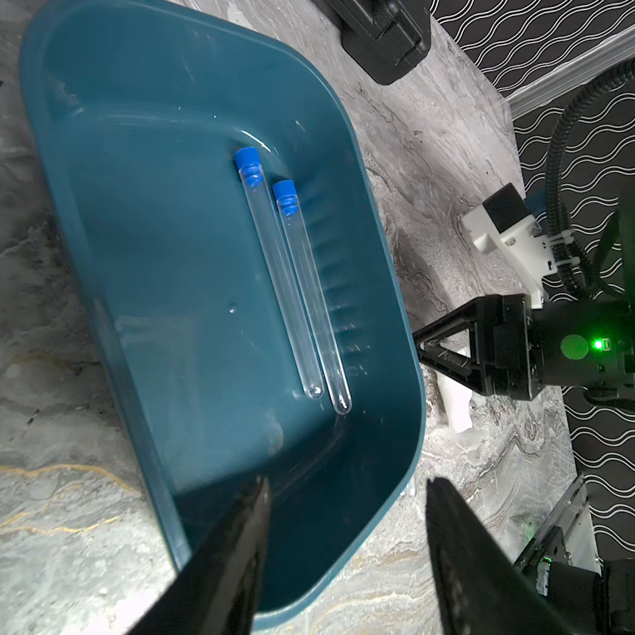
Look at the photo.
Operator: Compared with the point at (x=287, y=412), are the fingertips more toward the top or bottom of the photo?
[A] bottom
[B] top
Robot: A
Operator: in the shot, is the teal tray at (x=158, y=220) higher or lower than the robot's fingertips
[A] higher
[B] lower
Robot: A
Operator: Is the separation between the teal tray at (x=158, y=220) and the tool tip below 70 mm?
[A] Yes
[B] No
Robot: B
